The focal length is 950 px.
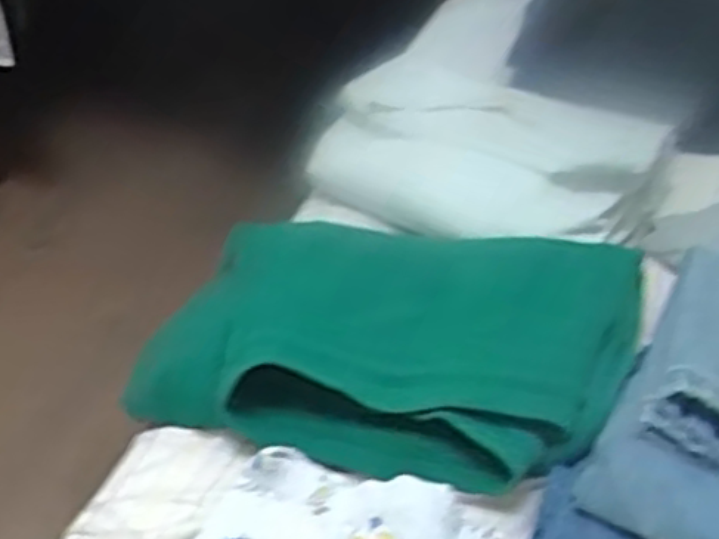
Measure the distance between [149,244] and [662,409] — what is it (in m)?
1.16

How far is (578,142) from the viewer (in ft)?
2.16

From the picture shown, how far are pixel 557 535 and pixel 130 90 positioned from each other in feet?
3.71

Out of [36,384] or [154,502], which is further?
[36,384]

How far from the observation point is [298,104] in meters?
1.26

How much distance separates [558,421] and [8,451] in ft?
4.22

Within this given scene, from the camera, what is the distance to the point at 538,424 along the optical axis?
1.688 feet

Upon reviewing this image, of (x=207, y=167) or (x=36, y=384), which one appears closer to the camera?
(x=207, y=167)

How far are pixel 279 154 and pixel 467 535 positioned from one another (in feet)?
2.98

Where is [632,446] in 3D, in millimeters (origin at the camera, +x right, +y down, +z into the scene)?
(134, 87, 475)

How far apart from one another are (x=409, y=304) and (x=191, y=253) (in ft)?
3.07

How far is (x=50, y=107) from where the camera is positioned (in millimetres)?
1507

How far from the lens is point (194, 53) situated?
134.3cm

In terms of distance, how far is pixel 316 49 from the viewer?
121.9 centimetres

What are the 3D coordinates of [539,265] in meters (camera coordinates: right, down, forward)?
(0.114, -0.003, 0.609)

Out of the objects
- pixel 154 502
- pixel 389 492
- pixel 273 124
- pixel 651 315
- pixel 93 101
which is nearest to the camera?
pixel 389 492

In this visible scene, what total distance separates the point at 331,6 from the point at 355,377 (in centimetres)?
70.9

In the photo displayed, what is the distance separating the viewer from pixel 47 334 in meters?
1.57

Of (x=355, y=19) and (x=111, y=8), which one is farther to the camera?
(x=111, y=8)

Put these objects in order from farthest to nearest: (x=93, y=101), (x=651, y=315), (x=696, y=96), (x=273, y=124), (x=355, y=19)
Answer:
1. (x=93, y=101)
2. (x=273, y=124)
3. (x=355, y=19)
4. (x=696, y=96)
5. (x=651, y=315)

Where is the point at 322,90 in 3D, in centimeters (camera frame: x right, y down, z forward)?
(-4.7, -22.8, 121.5)

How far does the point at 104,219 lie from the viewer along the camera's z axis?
1.51 metres

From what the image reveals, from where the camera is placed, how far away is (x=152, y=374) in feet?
1.89
